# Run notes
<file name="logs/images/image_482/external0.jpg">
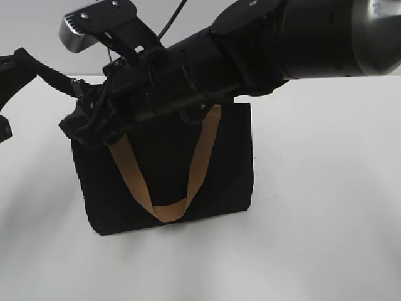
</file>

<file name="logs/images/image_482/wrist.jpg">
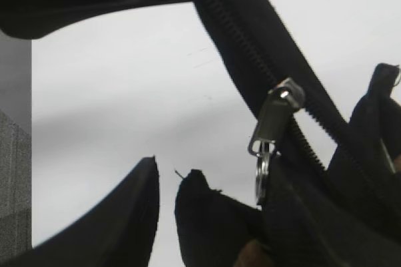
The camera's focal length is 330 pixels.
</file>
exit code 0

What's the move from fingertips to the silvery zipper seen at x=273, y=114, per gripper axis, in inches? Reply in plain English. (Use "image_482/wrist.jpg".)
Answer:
To get to the silvery zipper seen at x=273, y=114: 0.7 inches right, 1.3 inches up and 0.5 inches back.
